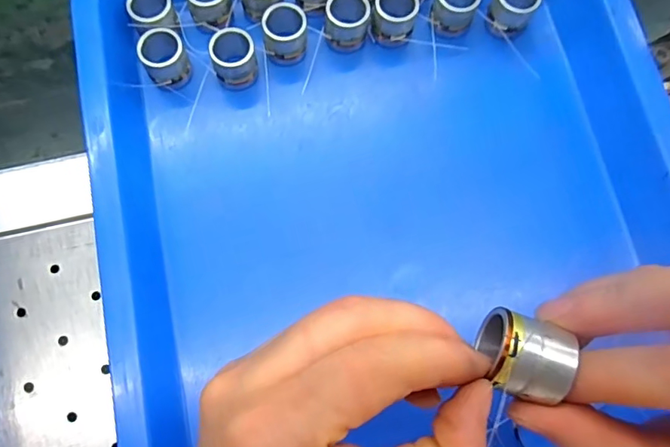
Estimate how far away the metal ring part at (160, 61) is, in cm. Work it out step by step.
Endpoints: (164, 27), (164, 88)
Real size ≈ 3.4 cm
Size in the image = 88 − 27 = 61 px
Focal length ≈ 500 px
Depth = focal length × real size / size in the image = 500 × 3.4 / 61 = 27.9 cm
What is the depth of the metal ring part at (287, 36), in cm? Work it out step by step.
Endpoints: (284, 2), (284, 63)
Real size ≈ 3.6 cm
Size in the image = 63 − 2 = 61 px
Depth = focal length × real size / size in the image = 500 × 3.6 / 61 = 29.5 cm
